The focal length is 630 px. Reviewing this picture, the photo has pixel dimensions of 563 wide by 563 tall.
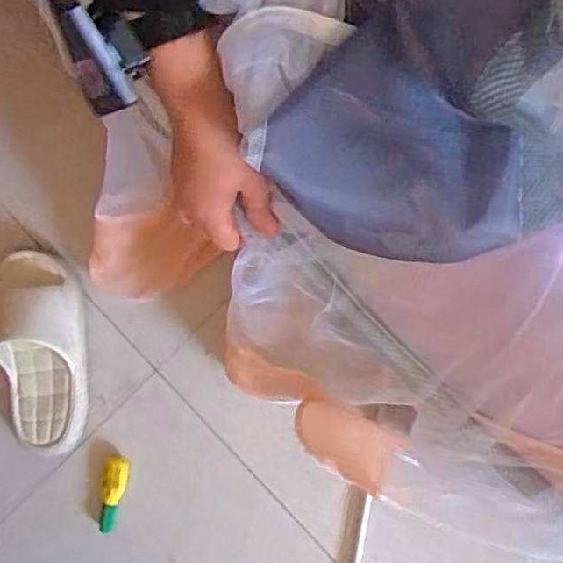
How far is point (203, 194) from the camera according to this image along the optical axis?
0.450 metres

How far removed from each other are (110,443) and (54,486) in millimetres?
97

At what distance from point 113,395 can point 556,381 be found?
648mm

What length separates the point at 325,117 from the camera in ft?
1.274

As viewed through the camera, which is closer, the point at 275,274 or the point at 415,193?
the point at 415,193

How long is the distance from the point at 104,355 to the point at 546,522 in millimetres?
649

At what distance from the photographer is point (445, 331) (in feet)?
1.478

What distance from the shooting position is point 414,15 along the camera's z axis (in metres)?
0.414

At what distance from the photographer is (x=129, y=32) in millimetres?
372

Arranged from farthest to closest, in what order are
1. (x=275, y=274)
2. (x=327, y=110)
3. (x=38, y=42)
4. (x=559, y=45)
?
1. (x=38, y=42)
2. (x=275, y=274)
3. (x=327, y=110)
4. (x=559, y=45)

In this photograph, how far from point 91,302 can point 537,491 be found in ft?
2.201

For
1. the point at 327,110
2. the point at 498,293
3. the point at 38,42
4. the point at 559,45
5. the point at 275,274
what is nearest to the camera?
the point at 559,45

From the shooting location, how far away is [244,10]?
1.223 feet

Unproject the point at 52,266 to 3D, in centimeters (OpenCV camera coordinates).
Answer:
(-32.8, -2.3, 90.4)

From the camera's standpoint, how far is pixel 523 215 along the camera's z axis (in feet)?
1.437

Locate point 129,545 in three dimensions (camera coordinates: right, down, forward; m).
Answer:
(-0.210, 0.364, 0.901)

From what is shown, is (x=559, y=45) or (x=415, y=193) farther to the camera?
(x=415, y=193)

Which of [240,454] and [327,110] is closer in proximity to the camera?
[327,110]

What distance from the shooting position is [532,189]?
43.5 centimetres

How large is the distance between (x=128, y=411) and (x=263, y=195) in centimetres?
53.7

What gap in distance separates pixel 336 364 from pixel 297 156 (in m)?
0.320

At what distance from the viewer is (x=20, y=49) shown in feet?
4.484

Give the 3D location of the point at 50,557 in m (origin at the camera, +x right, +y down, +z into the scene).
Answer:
(-0.322, 0.383, 0.910)
